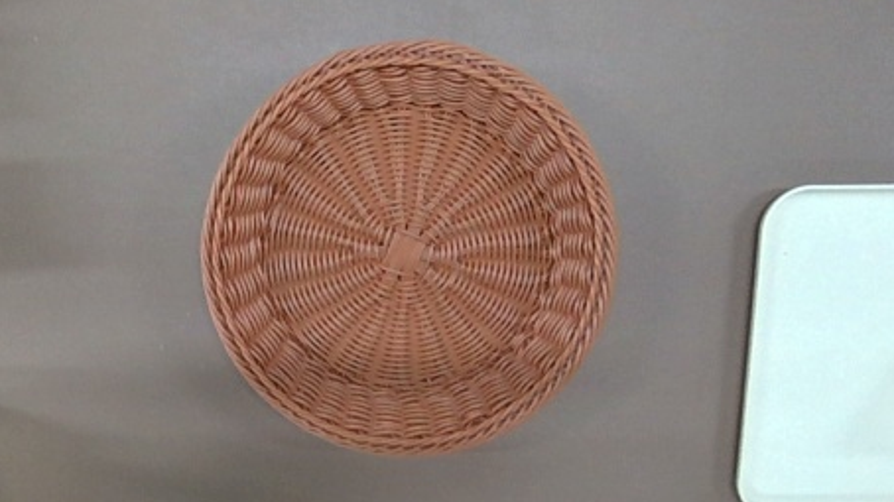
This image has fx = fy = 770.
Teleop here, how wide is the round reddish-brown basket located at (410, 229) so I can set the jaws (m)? 0.289 m
